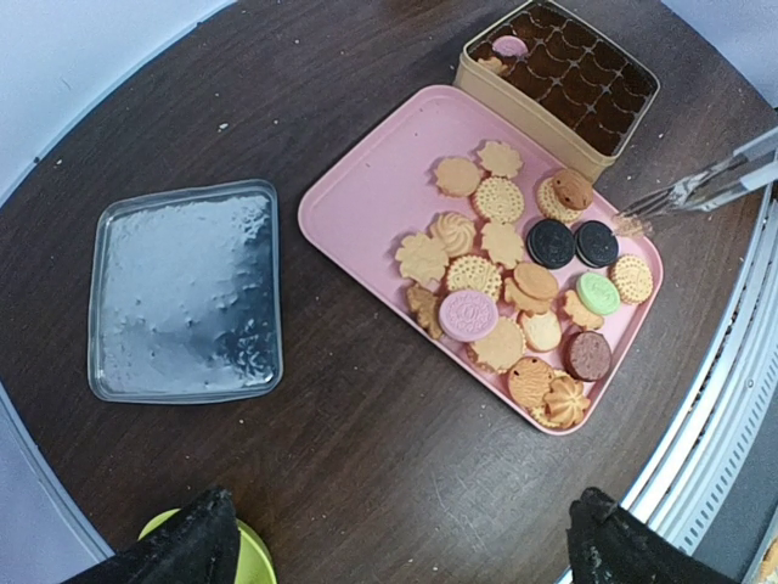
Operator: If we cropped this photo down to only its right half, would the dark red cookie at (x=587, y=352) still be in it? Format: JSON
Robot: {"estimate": "yes"}
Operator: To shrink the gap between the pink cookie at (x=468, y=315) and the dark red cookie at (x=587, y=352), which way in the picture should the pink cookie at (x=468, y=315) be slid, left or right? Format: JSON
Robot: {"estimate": "right"}
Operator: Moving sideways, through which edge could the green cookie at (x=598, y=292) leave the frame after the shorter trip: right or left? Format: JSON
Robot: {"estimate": "right"}
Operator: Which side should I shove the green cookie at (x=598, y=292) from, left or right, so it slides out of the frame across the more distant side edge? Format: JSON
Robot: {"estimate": "right"}
